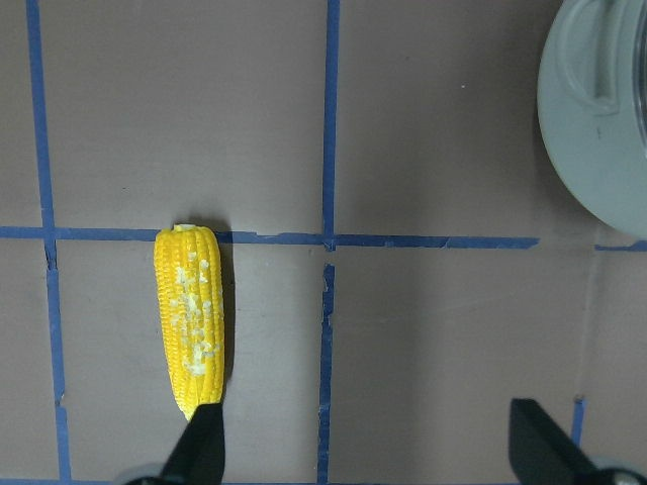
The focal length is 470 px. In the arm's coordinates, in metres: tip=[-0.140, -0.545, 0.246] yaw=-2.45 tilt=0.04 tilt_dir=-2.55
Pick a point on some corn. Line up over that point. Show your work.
Corn: pixel (187, 255)
Going straight down, the gripper lands at: (332, 276)
Offset right in the image ~ -0.113 m
Offset up in the image ~ 0.028 m
Image right, in the arm's axes = (cos(yaw), sin(yaw)) = (cos(-2.45), sin(-2.45)) = (-0.770, -0.638)
Image up, in the arm's axes = (-sin(yaw), cos(yaw)) = (0.638, -0.770)
Move = offset right * image right + offset up * image up = -0.113 * (-0.770, -0.638) + 0.028 * (0.638, -0.770) = (0.105, 0.051) m
New position = tip + move = (-0.140, -0.545) + (0.105, 0.051) = (-0.035, -0.494) m
Distance to move = sqrt(0.105**2 + 0.051**2) = 0.117 m
Lined up before moving (within 0.02 m)? 0.117 >= 0.02, so no
